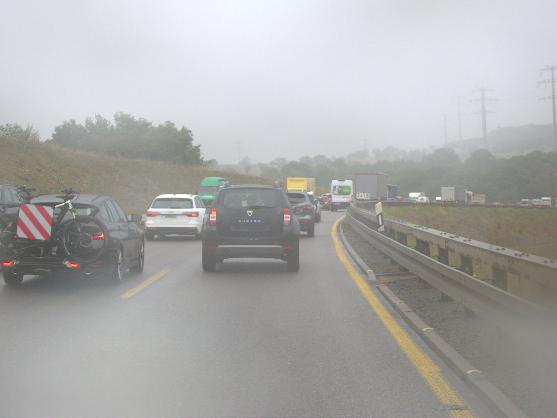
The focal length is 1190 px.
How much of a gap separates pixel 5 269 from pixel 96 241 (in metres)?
1.33

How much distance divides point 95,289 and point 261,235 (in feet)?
15.4

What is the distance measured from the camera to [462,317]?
13459 mm

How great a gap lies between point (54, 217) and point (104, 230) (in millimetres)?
738

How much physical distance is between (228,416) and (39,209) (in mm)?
9523

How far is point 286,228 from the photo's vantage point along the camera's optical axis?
21.1 meters

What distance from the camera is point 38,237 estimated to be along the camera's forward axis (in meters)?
17.0

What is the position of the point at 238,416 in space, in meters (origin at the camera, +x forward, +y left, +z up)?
(8.13, 0.27, -1.40)

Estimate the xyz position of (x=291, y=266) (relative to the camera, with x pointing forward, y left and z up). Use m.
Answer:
(21.18, -0.24, -1.01)

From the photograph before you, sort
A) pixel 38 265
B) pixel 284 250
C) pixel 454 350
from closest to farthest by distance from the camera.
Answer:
pixel 454 350
pixel 38 265
pixel 284 250

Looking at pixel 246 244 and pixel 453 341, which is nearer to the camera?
pixel 453 341

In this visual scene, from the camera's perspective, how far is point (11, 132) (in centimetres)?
1689

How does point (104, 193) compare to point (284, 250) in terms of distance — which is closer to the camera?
point (104, 193)

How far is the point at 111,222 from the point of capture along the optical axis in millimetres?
17200

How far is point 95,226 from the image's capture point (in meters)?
17.2

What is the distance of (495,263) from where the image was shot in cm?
1122

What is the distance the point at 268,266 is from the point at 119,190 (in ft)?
15.4

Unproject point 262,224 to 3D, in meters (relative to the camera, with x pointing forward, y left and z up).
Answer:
(21.05, 0.28, -0.27)

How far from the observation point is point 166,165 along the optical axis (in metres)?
17.3

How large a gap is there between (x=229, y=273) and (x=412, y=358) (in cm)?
1054

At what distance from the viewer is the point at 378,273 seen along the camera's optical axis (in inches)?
815

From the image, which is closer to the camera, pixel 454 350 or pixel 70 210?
pixel 454 350

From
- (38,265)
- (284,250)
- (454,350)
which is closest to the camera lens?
(454,350)
